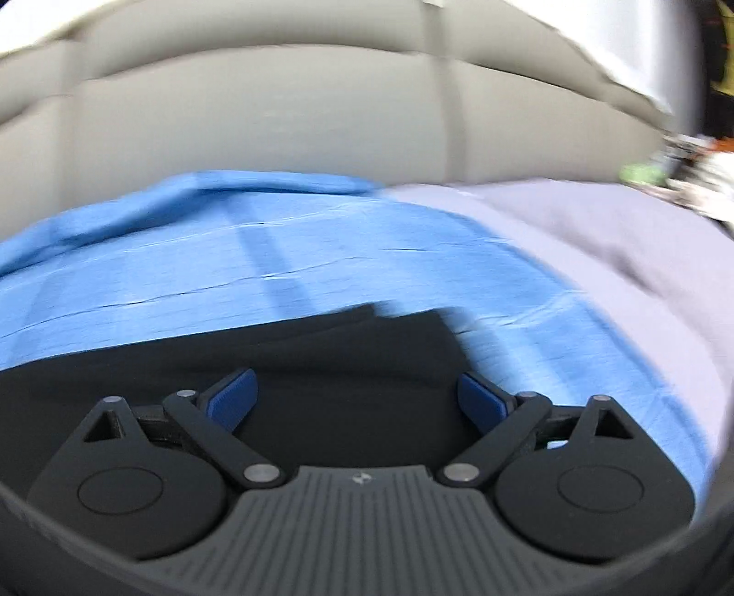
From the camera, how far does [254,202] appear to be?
1.227 ft

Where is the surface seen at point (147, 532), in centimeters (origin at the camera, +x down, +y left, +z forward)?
(3.7, 3.3, 3.5)

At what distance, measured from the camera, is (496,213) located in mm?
467

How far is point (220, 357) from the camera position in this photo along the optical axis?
14.7 cm

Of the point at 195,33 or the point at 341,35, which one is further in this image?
the point at 341,35

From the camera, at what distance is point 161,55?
35.6 centimetres

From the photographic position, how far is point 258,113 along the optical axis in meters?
0.415

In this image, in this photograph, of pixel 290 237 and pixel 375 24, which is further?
pixel 375 24

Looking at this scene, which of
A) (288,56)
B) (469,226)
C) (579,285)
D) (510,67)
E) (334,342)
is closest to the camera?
(334,342)

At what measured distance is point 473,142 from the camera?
0.593m

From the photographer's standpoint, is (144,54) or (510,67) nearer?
(144,54)

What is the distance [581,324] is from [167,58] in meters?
0.609

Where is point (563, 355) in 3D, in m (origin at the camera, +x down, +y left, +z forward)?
(0.039, -0.124, 0.184)

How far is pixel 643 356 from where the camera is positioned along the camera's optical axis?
0.193 metres

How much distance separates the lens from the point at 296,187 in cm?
41.6

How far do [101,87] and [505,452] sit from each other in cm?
60.4

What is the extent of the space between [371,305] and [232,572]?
179 mm

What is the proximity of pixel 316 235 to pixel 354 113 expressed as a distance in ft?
0.931

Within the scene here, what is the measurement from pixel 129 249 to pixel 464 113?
596 mm

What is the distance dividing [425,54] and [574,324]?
0.578m

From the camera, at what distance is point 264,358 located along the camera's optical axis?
14.7 cm

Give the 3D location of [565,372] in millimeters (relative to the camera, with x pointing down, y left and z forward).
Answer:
(47, -120, 174)

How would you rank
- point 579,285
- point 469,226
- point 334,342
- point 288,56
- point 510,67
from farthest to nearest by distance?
point 510,67 → point 288,56 → point 469,226 → point 579,285 → point 334,342
